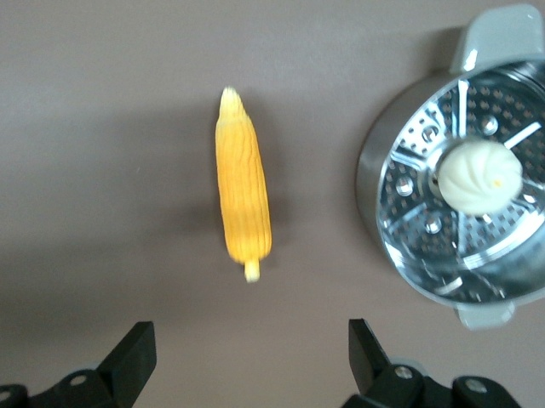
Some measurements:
Question: Let's figure out how wide the corn is.
Answer: 46 millimeters, roughly.

Question: Along whichever side is longest, how long is the corn?
Answer: Roughly 209 millimeters at its longest.

Question: From this vantage point, how far off is the corn?
Answer: About 328 millimeters from the camera.

